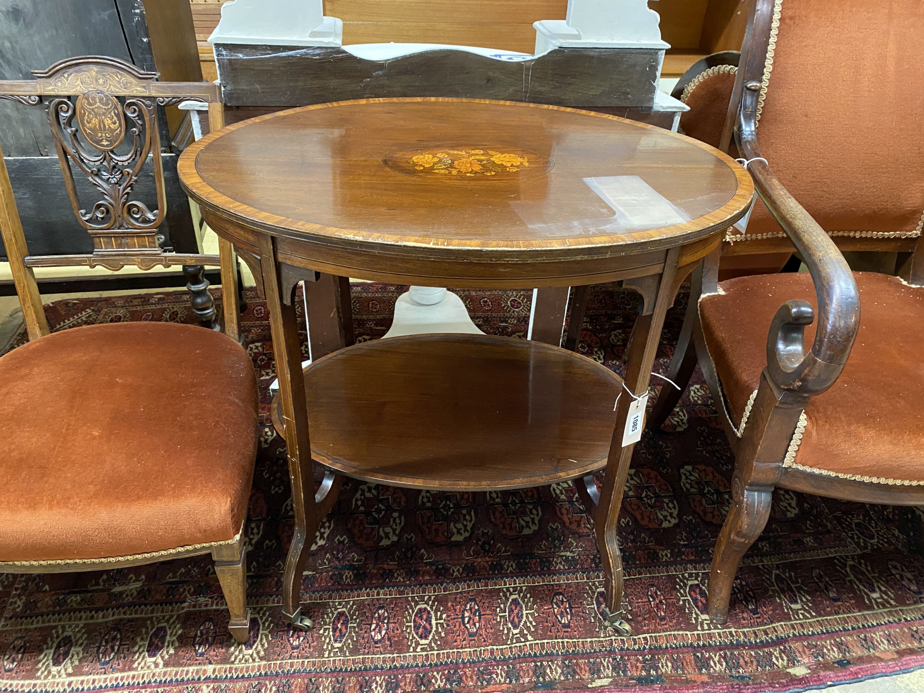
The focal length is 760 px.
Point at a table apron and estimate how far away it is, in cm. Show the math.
Location: (461, 267)
Endpoints: (206, 219), (712, 249)
Size in pixels = sqrt((712 - 206)**2 + (249 - 219)**2) = 507 px
True size ~ 66.4 cm
Depth = focal length * true size / size in pixels = 760 * 66.4 / 507 = 99.5 cm
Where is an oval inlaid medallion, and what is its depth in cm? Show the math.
Location: (468, 162)
Endpoints: (382, 162), (553, 164)
Size in pixels = sqrt((553 - 382)**2 + (164 - 162)**2) = 171 px
True size ~ 27.5 cm
Depth = focal length * true size / size in pixels = 760 * 27.5 / 171 = 122.2 cm
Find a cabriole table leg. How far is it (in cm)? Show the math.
Location: (290, 427)
Endpoints: (268, 236), (307, 629)
Size in pixels = sqrt((307 - 268)**2 + (629 - 236)**2) = 395 px
True size ~ 63.1 cm
Depth = focal length * true size / size in pixels = 760 * 63.1 / 395 = 121.4 cm
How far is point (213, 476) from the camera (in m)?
1.159
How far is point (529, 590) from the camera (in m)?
1.469
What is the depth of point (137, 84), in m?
1.382
